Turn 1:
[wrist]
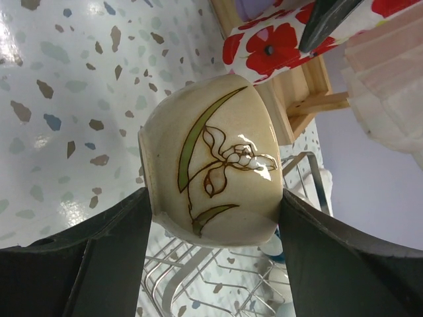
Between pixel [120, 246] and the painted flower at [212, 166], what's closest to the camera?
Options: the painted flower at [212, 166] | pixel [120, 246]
pixel [120, 246]
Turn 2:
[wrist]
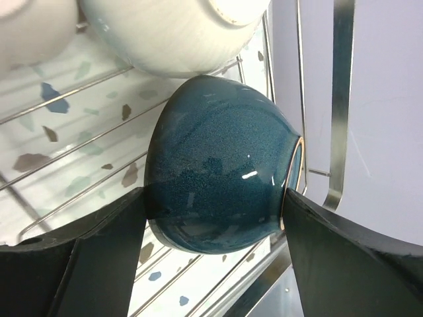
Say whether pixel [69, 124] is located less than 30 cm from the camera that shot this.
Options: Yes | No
Yes
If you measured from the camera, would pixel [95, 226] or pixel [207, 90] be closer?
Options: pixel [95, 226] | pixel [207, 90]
pixel [95, 226]
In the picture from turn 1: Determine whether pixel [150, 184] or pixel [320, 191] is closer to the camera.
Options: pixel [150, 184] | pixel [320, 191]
pixel [150, 184]
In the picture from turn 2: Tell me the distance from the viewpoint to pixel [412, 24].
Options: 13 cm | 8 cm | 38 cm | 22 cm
22 cm
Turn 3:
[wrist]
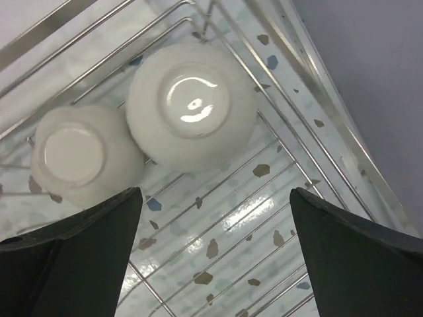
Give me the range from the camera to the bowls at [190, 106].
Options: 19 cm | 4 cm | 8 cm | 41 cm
19 cm
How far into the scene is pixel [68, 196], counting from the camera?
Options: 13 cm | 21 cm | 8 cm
21 cm
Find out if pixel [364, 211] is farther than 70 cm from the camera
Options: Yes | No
No
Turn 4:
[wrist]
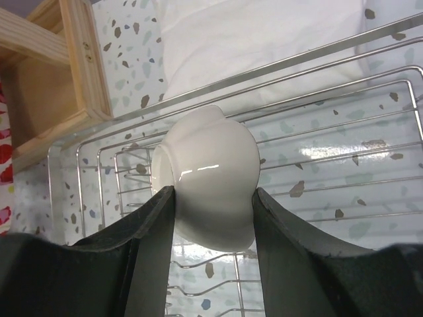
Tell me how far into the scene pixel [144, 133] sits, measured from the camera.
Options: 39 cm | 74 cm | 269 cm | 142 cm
39 cm
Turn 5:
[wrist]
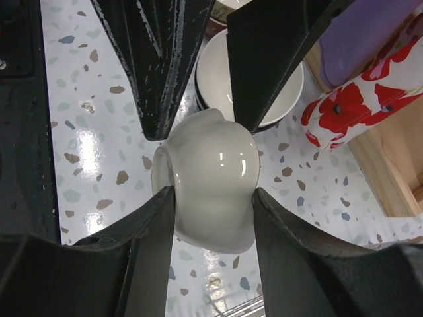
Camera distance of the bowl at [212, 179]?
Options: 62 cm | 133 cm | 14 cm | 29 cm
14 cm
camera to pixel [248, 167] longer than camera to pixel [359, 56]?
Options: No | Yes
No
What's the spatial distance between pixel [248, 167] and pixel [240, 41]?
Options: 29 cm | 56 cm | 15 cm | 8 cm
8 cm
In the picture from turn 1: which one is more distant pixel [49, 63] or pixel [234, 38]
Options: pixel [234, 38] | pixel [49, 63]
pixel [234, 38]
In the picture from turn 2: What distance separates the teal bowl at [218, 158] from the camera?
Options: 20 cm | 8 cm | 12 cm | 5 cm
12 cm
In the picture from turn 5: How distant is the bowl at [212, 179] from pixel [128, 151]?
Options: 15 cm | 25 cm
25 cm
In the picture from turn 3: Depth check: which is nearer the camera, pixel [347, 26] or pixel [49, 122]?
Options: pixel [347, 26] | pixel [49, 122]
pixel [49, 122]
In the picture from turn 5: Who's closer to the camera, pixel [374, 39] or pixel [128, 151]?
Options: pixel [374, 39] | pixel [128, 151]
pixel [374, 39]
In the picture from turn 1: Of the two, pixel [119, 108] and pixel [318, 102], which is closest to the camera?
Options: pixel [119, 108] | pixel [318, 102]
pixel [119, 108]
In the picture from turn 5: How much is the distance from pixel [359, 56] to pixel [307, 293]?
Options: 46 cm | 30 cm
30 cm
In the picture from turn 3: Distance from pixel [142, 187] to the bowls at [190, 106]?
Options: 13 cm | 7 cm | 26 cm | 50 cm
13 cm
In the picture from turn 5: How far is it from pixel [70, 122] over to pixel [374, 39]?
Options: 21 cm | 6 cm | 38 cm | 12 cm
38 cm
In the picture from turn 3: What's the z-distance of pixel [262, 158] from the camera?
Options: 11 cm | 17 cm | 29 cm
29 cm
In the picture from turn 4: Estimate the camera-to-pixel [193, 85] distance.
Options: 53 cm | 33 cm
33 cm
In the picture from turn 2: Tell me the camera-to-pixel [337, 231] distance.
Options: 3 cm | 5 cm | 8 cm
8 cm
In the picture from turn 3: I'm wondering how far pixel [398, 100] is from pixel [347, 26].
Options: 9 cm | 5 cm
9 cm
